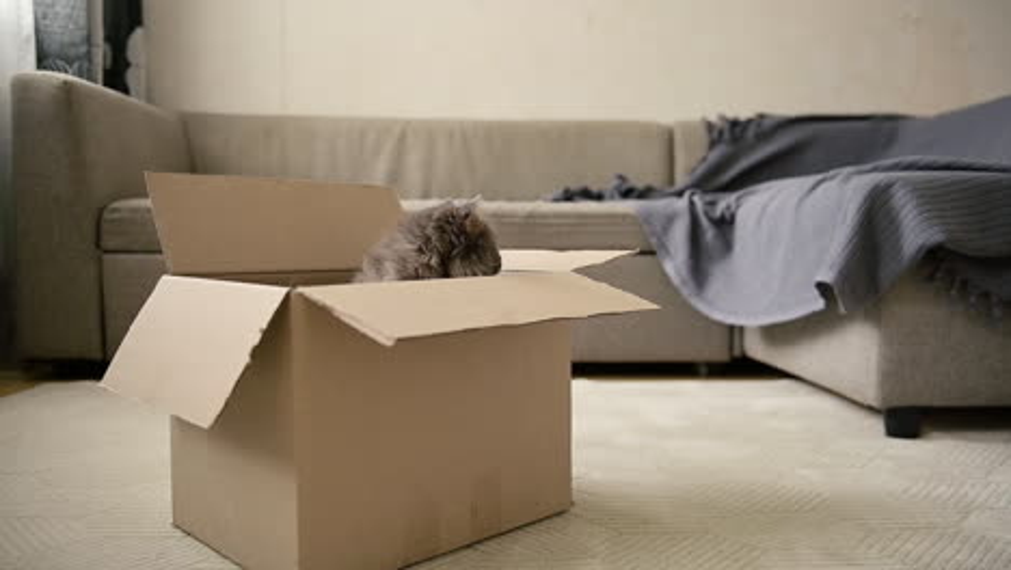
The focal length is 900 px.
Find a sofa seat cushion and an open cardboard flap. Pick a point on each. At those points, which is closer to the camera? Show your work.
Sofa seat cushion: pixel (497, 212), depth ≈ 236.8 cm
Open cardboard flap: pixel (467, 303), depth ≈ 110.9 cm
Comparison: 110.9 < 236.8
Closer to the camera: open cardboard flap
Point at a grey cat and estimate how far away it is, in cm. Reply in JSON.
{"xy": [435, 247], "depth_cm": 132.4}
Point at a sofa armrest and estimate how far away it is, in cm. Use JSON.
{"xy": [72, 199], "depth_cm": 226.6}
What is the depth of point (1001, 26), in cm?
324.4
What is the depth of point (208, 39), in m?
3.17
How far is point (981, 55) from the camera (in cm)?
326.6
